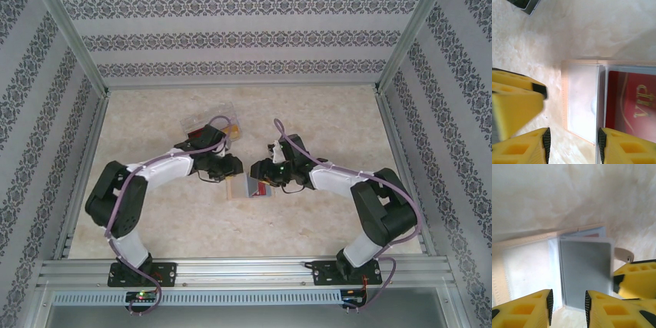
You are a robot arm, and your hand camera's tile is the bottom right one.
Question: Say how far the tool tip is from the grey leaf at (x=586, y=270).
Answer: Around 56 mm.

